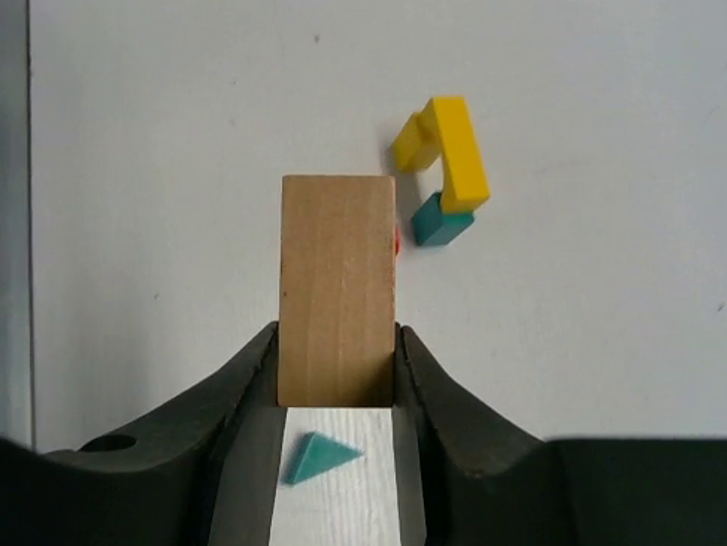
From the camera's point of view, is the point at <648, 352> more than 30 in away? no
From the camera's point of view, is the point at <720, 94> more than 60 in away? no
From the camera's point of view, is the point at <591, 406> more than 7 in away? yes
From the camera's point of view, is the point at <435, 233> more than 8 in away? yes
